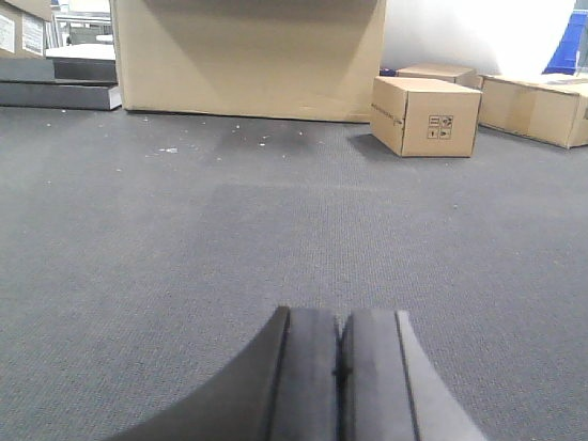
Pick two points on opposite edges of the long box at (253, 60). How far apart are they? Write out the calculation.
Actual size ≈ 44.6 cm
Edges: (118, 60), (380, 60)
Size in pixels = 380 − 118 = 262 px
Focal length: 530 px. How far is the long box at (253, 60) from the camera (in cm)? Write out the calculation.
Distance = focal length × actual size ÷ size in pixels = 530 × 44.6 ÷ 262 = 90.2 cm
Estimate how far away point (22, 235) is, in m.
0.465
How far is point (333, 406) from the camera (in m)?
0.085
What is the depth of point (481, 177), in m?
0.699
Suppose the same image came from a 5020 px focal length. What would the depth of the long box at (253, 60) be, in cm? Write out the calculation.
Distance = focal length × actual size ÷ size in pixels = 5020 × 44.6 ÷ 262 = 854.5 cm
